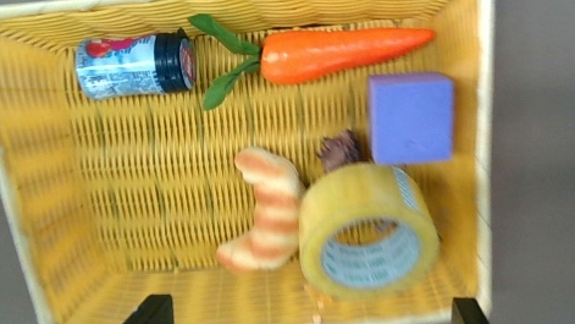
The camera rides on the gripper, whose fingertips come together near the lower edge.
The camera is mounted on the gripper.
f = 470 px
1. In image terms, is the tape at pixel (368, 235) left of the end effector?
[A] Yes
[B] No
B
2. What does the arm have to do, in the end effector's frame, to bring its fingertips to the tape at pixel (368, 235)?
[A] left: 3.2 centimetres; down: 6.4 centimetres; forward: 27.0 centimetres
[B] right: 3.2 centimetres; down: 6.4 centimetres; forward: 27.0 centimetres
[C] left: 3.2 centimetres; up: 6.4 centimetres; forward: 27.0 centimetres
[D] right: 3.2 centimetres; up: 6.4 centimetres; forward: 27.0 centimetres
B
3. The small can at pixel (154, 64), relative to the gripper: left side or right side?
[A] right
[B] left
B
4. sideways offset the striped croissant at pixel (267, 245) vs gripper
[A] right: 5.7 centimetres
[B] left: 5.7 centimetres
B
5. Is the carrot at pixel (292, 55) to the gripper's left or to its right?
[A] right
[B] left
B
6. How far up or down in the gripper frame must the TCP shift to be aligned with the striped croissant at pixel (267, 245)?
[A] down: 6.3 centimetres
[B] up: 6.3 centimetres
A
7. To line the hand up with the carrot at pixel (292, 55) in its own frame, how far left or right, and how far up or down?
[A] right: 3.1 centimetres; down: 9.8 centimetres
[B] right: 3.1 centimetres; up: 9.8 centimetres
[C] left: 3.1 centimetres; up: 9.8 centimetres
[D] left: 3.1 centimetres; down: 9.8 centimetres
C
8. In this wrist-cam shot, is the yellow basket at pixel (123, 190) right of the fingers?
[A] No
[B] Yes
A
